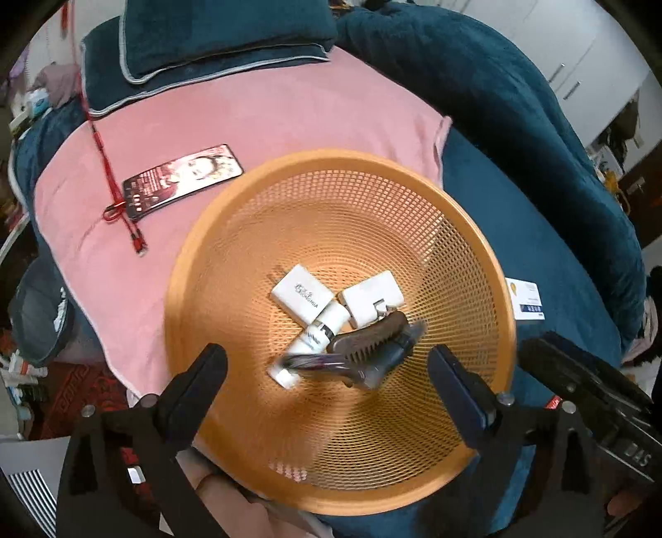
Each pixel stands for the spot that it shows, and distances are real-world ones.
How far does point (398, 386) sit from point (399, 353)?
4.3 centimetres

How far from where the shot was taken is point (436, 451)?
15.1 centimetres

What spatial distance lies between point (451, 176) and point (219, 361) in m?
0.494

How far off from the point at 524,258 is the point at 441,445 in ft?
1.377

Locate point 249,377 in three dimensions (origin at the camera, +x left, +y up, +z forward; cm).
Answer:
(6.9, -8.6, 19.7)

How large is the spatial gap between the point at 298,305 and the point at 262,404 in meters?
0.093

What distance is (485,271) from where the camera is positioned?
0.211 meters

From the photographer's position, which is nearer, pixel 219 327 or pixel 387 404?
pixel 219 327

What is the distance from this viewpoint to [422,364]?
24.4 cm

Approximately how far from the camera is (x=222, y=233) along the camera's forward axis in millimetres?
160

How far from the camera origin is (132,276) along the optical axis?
20.8cm

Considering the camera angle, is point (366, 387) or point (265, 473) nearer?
point (265, 473)

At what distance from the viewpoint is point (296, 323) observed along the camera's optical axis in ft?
0.782

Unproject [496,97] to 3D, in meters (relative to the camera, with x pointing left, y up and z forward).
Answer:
(-0.410, 0.442, 0.408)

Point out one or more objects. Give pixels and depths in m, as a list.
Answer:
- dark spray bottle (388, 356): 0.224 m
- pink blanket (248, 124): 0.333 m
- white tube (320, 337): 0.219 m
- brown comb (368, 339): 0.229 m
- orange basket (475, 257): 0.218 m

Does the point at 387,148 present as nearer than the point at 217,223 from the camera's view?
No

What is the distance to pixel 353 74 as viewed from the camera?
20.70 inches

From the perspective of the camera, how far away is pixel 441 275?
0.840 feet
